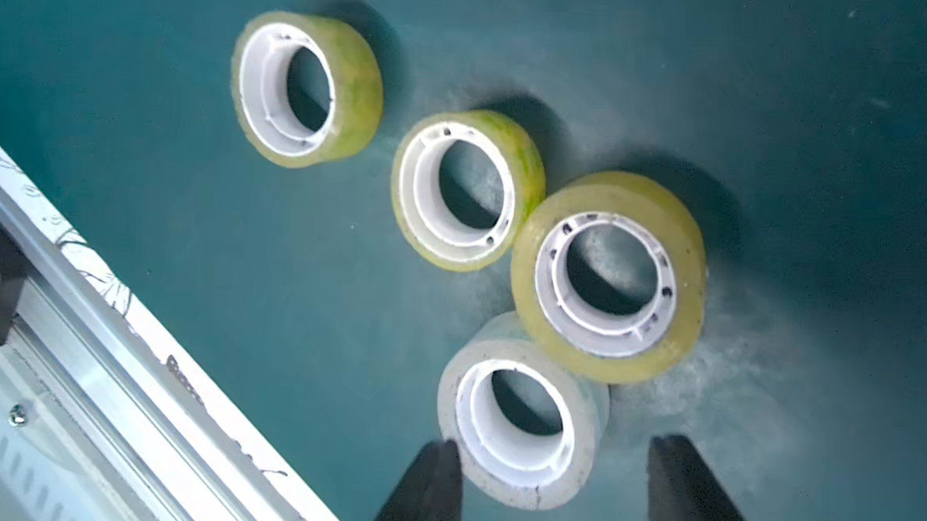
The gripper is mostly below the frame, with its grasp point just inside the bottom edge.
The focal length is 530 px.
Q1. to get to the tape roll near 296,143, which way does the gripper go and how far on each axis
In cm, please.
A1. left 7.5; up 2.9; forward 8.5

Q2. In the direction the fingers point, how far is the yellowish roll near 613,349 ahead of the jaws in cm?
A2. 4.1

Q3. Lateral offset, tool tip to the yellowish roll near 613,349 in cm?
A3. right 1.8

